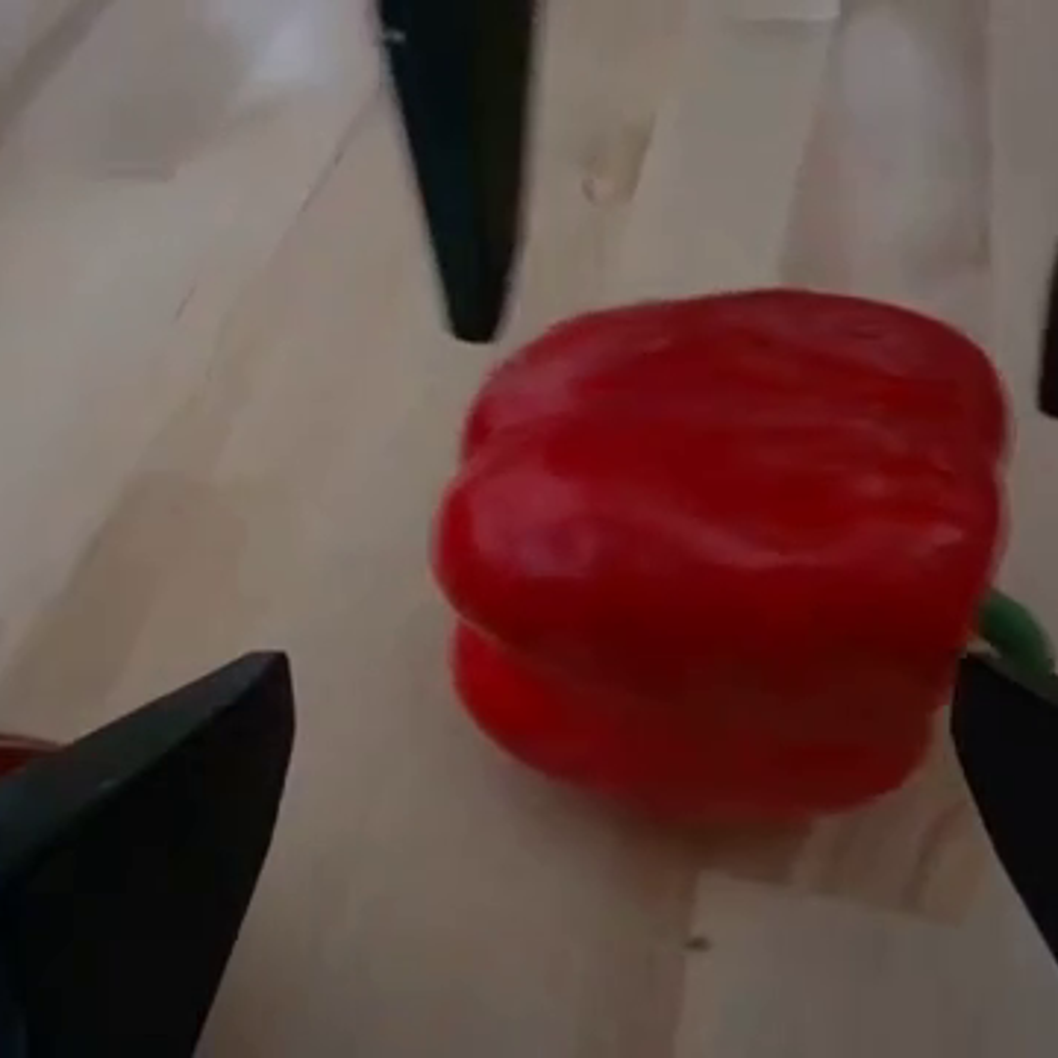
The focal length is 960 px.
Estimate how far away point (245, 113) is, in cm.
30.4
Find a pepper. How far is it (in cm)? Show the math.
Pixel: (721, 559)
Edges: (435, 539), (996, 568)
Apparent size = sqrt((996 - 435)^2 + (568 - 539)^2) = 562 px
Real size: about 7.2 cm
Depth = focal length * real size / apparent size = 960 * 7.2 / 562 = 12.3 cm
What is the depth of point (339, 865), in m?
0.17
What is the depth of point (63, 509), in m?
0.22
